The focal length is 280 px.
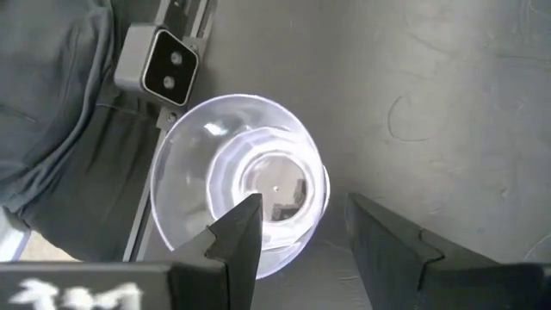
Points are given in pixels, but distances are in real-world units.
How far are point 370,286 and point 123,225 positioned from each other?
52.6cm

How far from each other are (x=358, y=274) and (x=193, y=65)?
186 millimetres

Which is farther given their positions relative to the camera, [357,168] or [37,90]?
[37,90]

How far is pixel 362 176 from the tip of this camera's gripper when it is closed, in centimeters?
8.1

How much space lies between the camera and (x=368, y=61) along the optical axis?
18.6 centimetres

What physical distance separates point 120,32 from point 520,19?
24.11 inches

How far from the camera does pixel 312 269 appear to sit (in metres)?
0.177

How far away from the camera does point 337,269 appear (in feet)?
0.568

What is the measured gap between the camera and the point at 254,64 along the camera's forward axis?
20.7cm

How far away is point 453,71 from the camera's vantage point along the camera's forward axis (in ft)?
0.564

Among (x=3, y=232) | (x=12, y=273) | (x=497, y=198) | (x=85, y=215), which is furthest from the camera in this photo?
(x=3, y=232)

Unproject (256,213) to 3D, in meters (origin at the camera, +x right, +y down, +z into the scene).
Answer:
(-0.006, 0.018, 0.087)

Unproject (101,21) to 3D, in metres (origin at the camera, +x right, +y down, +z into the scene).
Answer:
(-0.331, -0.252, 0.518)

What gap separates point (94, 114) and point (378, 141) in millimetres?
532

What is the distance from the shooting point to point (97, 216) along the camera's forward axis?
0.504m

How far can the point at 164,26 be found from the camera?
0.180 metres

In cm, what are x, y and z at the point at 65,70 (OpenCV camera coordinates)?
(-36.4, -14.7, 47.2)

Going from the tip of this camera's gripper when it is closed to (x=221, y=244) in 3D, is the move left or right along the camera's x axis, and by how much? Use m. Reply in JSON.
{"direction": "left", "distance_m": 0.023}

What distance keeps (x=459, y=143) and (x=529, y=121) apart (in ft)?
0.125

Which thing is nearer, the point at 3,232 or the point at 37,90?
the point at 37,90

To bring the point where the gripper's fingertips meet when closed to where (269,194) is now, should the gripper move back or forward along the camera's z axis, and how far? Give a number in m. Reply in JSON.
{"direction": "forward", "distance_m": 0.072}

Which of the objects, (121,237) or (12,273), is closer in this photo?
(12,273)

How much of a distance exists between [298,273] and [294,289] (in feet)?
0.035

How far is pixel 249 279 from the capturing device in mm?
79

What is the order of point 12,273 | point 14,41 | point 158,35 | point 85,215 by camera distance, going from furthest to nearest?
1. point 85,215
2. point 14,41
3. point 158,35
4. point 12,273

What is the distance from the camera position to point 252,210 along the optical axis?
0.086m

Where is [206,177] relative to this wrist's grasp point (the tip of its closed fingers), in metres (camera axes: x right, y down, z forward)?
(-0.051, -0.006, 0.048)
